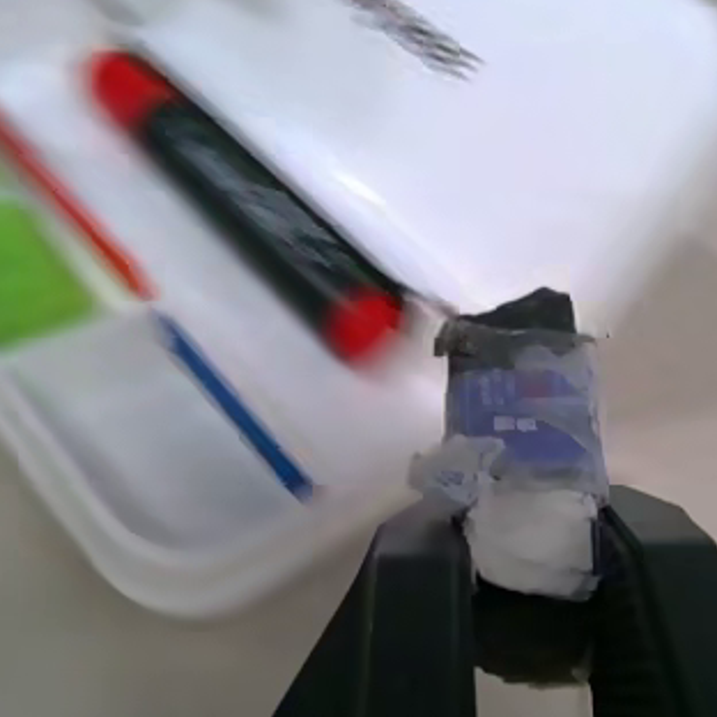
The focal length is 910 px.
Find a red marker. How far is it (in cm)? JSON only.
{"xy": [338, 293], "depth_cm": 20.1}
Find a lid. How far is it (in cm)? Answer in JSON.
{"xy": [288, 10], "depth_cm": 23.0}
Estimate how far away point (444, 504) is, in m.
0.089
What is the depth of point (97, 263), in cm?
21.0
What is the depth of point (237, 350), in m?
0.207
